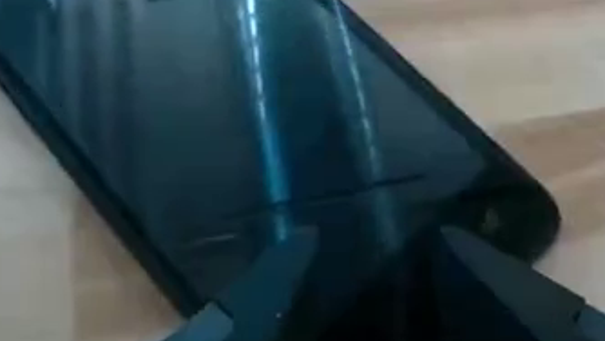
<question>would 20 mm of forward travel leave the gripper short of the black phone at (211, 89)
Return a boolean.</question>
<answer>true</answer>
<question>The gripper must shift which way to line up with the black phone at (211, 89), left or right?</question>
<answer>left</answer>
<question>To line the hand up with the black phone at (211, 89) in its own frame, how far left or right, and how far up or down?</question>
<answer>36 mm left / 22 mm up</answer>
